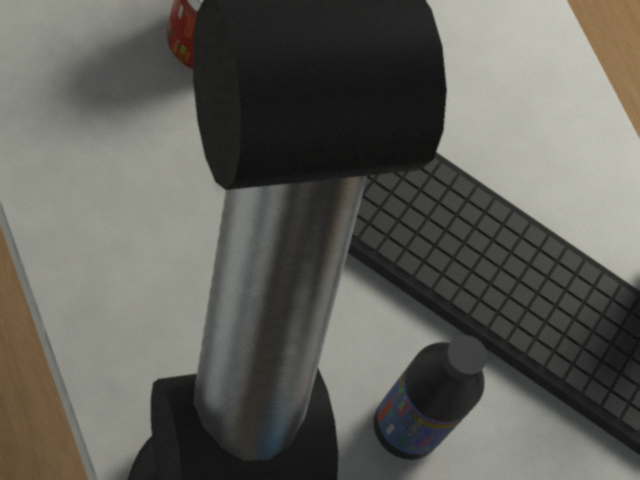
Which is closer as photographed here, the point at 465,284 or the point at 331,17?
the point at 331,17

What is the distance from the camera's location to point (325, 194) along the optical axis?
30.20 inches

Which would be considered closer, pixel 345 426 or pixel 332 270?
pixel 332 270

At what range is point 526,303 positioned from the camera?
1.261 meters

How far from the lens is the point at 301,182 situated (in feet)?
2.477

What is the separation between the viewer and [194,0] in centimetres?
122.8

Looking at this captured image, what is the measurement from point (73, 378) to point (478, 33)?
1.692 ft

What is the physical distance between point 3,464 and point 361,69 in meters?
1.337

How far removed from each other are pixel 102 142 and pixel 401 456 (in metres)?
0.365

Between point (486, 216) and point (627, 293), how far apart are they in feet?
0.458

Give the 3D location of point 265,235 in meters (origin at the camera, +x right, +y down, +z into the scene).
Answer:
(-0.029, -0.002, 0.792)

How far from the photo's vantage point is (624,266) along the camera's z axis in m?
1.319

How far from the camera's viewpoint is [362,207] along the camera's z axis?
4.153ft

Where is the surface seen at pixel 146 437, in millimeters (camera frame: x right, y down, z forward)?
(-135, 154, 1152)

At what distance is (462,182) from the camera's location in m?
1.300

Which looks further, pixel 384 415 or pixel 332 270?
pixel 384 415

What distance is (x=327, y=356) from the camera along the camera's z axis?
3.992 ft
